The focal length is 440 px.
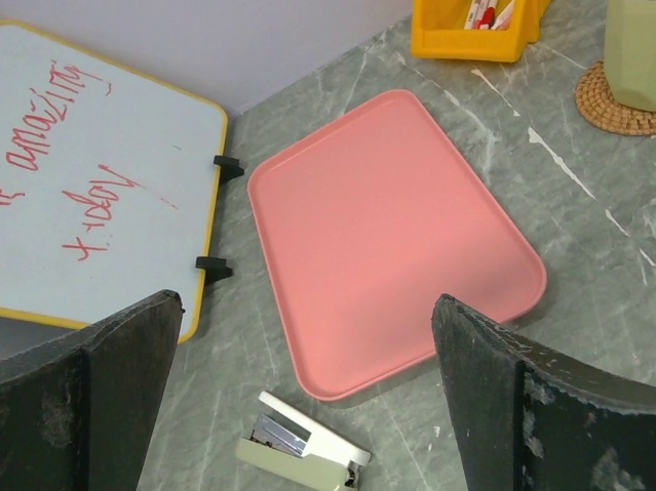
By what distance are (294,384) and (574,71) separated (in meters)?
0.41

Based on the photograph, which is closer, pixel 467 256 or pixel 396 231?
pixel 467 256

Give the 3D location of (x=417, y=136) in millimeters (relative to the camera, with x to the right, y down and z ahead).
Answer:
(95, -116, 472)

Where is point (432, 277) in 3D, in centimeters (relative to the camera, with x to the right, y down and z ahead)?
(9.1, 2.8, 38.5)

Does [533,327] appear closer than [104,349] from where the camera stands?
No

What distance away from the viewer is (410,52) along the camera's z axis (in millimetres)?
553

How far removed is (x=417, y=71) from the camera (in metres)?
0.53

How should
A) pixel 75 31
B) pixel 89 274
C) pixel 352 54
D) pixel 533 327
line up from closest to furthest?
pixel 533 327, pixel 89 274, pixel 75 31, pixel 352 54

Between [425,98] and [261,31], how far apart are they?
0.776ft

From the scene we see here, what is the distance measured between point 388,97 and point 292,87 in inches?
6.67

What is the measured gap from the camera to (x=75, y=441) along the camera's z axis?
8.6 cm

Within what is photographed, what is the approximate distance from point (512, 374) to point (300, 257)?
0.38 meters

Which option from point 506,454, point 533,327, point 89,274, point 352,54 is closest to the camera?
point 506,454

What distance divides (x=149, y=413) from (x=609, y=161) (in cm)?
40.1

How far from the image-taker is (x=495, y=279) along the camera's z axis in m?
0.36

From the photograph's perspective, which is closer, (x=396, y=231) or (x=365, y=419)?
(x=365, y=419)

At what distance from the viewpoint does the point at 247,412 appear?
395mm

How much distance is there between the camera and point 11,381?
0.234 ft

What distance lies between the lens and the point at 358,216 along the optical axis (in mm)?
451

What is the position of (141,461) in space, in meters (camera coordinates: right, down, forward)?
(-0.050, 0.058, 0.117)

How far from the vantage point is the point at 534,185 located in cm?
39.3

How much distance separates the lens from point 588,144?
39.1cm

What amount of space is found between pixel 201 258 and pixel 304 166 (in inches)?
6.30
